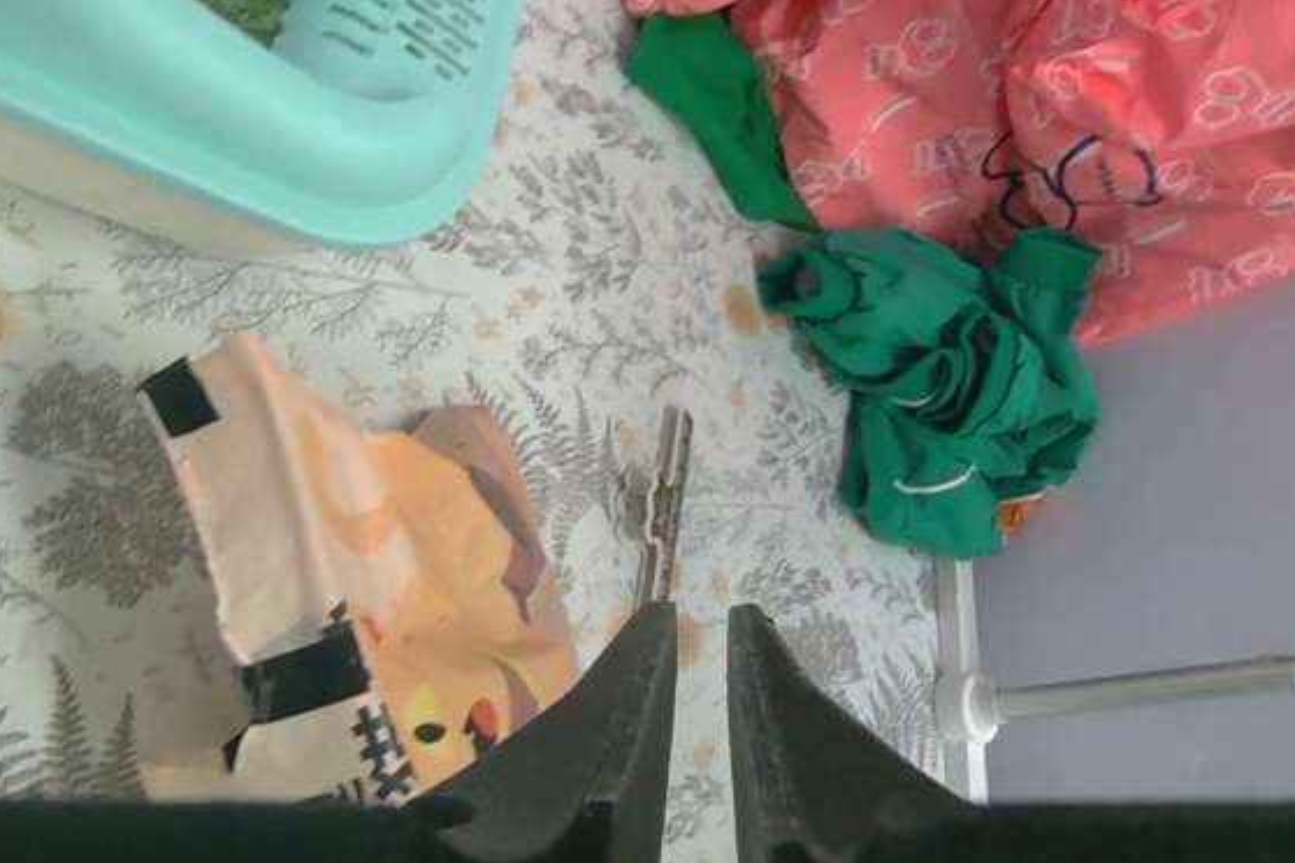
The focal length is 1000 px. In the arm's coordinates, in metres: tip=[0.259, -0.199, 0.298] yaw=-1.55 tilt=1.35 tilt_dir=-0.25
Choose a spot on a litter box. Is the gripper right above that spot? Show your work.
Litter box: pixel (5, 42)
Going straight down, the gripper lands at: (43, 747)
Gap right in the image ≈ -0.076 m
Gap up in the image ≈ 0.175 m
Image right, in the arm's axes = (cos(yaw), sin(yaw)) = (cos(-1.55), sin(-1.55)) = (0.021, -1.000)
Image up, in the arm's axes = (-sin(yaw), cos(yaw)) = (1.000, 0.021)
Move = gap right · image right + gap up · image up = -0.076 · (0.021, -1.000) + 0.175 · (1.000, 0.021) = (0.173, 0.080) m
Target = tip + move = (0.259, -0.199) + (0.173, 0.080) = (0.432, -0.119) m
Length of the move = √(0.173² + 0.080²) = 0.191 m
Lined up (within 0.02 m)? 0.191 ≥ 0.02, so no
